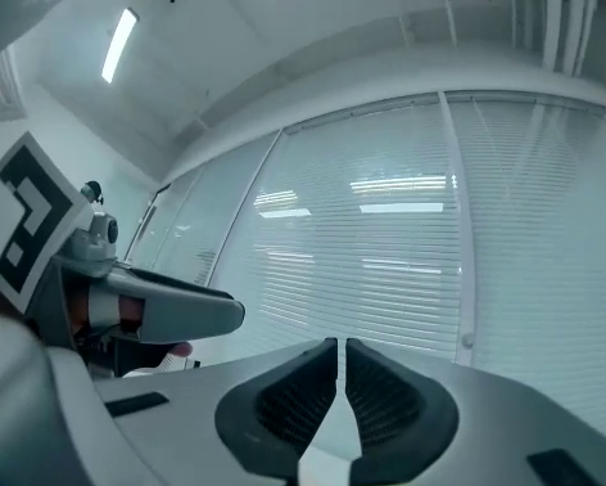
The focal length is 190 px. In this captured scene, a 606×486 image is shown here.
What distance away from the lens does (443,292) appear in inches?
16.42

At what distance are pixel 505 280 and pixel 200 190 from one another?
200.4cm

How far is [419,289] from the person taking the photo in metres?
0.46

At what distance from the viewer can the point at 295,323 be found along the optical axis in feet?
2.04

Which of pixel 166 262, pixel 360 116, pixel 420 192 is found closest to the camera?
pixel 420 192

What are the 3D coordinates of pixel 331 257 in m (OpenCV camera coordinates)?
(0.098, 0.051, 0.654)

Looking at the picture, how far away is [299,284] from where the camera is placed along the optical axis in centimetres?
67.7

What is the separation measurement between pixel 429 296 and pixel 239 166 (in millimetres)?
1446

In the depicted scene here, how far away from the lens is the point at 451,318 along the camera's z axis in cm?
38.0

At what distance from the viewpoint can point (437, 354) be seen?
1.194 feet

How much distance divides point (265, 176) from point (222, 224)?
0.37 metres

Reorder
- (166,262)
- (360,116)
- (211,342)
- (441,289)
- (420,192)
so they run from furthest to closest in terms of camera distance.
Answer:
(166,262) > (360,116) > (211,342) > (420,192) > (441,289)

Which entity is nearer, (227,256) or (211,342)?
(211,342)

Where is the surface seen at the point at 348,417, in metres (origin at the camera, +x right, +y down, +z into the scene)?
(0.102, 0.473, 0.407)

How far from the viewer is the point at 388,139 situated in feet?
2.54

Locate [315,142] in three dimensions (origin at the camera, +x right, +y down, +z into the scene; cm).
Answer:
(5.6, -58.7, 105.5)

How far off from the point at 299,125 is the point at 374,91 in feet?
1.77

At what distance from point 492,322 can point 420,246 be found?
0.29m

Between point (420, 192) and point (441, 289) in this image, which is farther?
point (420, 192)

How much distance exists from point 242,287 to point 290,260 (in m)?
0.26

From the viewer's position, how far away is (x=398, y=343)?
1.408ft

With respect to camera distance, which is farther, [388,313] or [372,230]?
[372,230]

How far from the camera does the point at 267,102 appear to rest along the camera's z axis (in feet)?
6.20
